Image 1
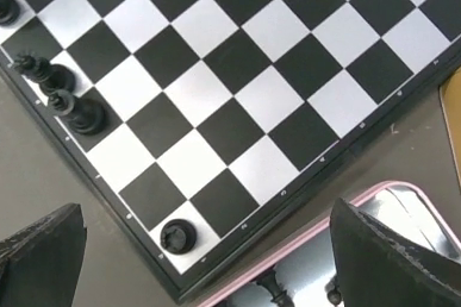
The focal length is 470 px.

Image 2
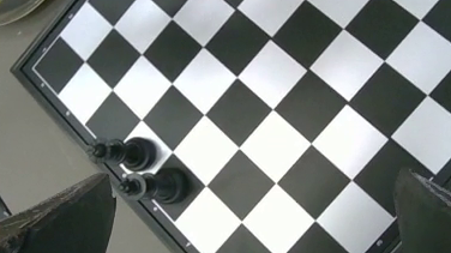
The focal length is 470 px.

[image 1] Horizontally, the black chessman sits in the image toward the left.
